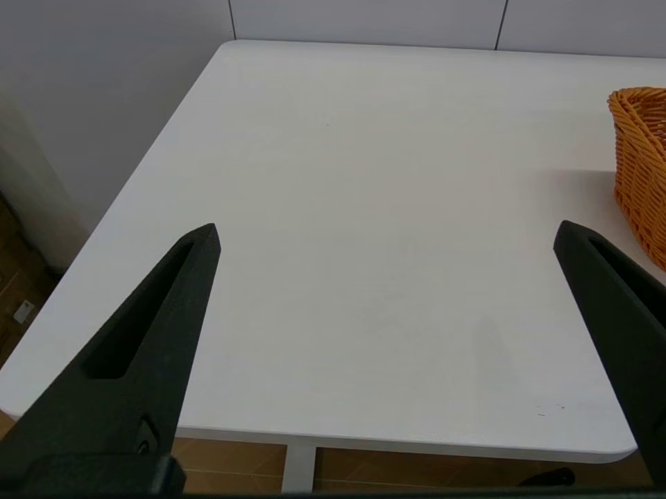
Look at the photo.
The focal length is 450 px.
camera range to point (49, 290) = 129.6 cm
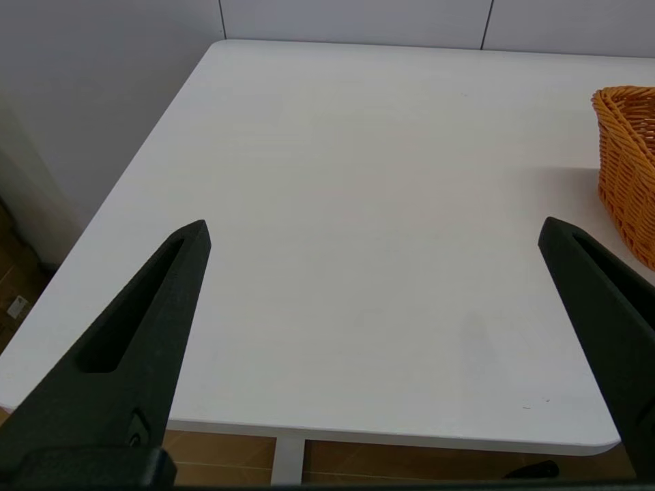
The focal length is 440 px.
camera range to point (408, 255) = 37.2 cm
